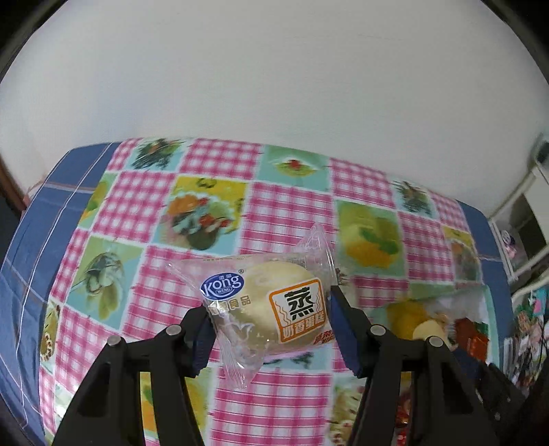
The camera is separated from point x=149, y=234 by 25.5 centimeters.
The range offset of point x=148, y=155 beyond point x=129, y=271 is 8.8 centimeters.
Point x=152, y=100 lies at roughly 28.0 centimeters from the camera.
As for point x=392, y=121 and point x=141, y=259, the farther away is point x=392, y=121.
